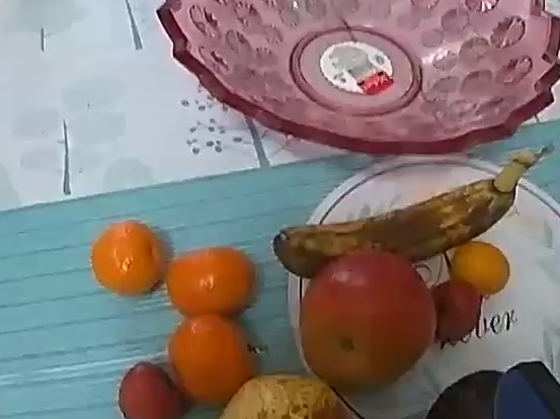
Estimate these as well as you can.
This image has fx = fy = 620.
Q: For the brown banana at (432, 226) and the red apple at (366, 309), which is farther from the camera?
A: The brown banana
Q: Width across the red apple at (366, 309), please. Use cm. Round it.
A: 6 centimetres
